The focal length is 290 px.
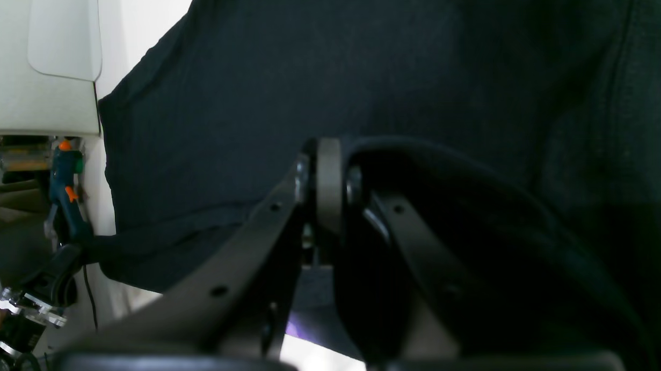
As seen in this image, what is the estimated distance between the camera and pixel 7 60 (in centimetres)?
48.8

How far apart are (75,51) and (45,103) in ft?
0.365

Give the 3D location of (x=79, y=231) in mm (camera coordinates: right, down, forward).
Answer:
(-557, 103, 656)

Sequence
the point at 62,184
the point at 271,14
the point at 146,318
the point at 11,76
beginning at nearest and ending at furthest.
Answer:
the point at 146,318 < the point at 271,14 < the point at 11,76 < the point at 62,184

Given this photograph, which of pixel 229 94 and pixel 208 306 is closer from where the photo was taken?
pixel 208 306

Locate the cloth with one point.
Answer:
(313, 74)

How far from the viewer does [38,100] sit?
51.6cm

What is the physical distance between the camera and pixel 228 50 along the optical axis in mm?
292

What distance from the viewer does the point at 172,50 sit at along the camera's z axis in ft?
1.169

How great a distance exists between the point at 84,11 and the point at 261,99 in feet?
1.842

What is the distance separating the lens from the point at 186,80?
0.346m

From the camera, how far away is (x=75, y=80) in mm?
550

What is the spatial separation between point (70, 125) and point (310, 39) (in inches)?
22.18

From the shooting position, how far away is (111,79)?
0.523 m

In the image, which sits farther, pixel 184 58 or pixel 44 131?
pixel 44 131

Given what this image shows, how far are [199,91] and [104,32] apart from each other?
15.03 inches

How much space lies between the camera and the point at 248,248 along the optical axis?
0.232 ft

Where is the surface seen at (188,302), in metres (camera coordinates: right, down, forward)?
(-0.027, 0.022, 0.056)
